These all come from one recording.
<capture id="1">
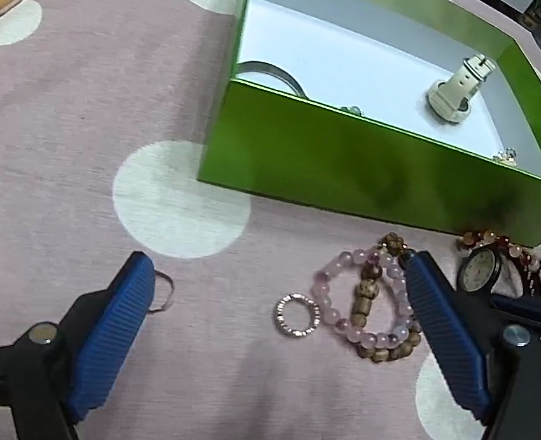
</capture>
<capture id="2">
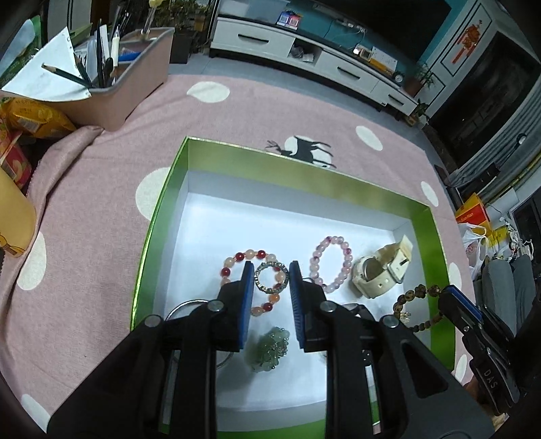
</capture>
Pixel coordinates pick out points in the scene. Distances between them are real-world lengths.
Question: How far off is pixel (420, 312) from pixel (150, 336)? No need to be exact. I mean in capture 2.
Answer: Just about 266 millimetres.

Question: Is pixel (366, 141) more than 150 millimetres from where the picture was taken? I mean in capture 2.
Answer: Yes

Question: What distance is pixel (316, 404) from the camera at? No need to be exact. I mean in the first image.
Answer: Pixel (316, 404) sits about 170 millimetres away.

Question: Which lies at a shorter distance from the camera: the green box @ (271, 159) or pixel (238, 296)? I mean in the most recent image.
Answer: The nearer one is pixel (238, 296).

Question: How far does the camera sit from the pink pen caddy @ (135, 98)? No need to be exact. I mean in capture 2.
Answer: About 213 millimetres.

